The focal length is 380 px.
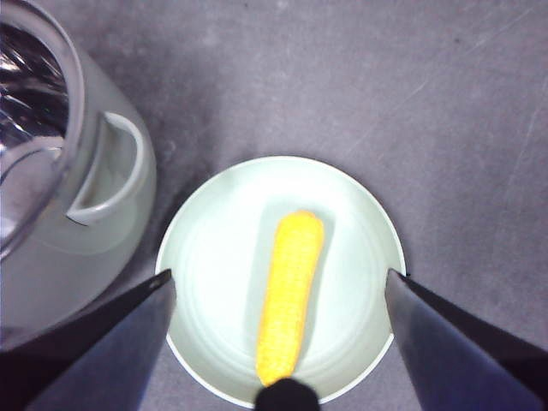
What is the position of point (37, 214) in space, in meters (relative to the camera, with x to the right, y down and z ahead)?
(-0.137, 0.006, 0.219)

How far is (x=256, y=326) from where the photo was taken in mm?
318

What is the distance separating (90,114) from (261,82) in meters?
0.20

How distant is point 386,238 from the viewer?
318 millimetres

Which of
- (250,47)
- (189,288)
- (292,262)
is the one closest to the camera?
(292,262)

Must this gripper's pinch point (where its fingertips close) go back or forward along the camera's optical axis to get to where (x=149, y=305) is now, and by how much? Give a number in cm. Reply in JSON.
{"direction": "back", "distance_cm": 2.8}

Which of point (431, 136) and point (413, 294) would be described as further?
point (431, 136)

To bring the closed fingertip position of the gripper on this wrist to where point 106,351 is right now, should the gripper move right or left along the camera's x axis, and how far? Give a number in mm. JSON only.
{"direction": "left", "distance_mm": 39}

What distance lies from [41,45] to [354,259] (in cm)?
29.5

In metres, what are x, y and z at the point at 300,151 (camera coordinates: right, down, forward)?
(0.018, -0.050, 0.370)

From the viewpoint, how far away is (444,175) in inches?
13.83

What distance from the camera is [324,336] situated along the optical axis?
31.3 centimetres

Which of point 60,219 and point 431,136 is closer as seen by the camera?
point 60,219

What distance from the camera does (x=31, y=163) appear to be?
1.222ft

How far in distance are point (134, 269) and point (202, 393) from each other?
0.12 metres

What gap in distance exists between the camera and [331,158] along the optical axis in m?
0.36

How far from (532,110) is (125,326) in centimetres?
40.4

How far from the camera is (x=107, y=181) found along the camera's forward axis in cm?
25.5

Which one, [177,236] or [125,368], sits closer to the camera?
[125,368]

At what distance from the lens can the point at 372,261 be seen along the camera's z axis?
324 millimetres

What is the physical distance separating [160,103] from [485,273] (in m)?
0.34

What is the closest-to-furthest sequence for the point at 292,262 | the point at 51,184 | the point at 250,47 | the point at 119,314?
1. the point at 119,314
2. the point at 51,184
3. the point at 292,262
4. the point at 250,47

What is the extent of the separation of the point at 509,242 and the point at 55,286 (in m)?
0.35

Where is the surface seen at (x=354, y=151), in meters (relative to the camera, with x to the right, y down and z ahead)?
(0.070, -0.051, 0.366)

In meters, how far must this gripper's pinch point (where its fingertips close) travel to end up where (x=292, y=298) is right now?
0.16

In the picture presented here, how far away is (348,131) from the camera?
14.71 inches

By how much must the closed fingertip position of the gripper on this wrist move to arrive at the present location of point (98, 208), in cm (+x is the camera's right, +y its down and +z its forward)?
(-11.0, -2.3, 10.0)
